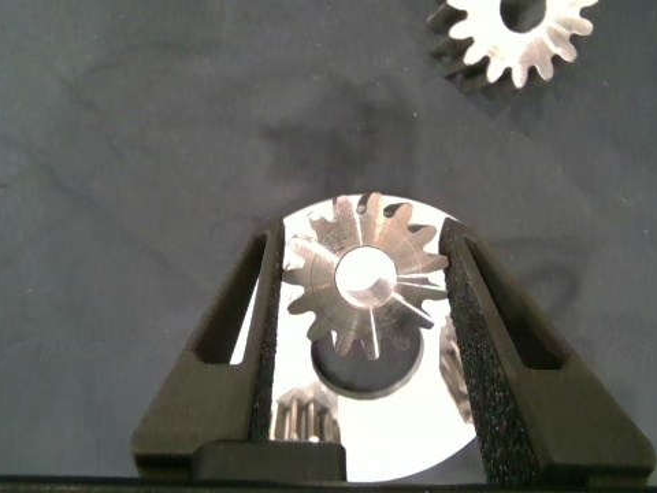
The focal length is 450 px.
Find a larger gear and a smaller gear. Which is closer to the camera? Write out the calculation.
Larger gear: at (362, 275), depth ~ 11.5 cm
Smaller gear: at (486, 47), depth ~ 14.9 cm
Depths: 11.5 < 14.9
Answer: larger gear
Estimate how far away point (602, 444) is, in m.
0.07
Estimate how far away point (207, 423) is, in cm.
6.7
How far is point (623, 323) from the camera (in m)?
0.21
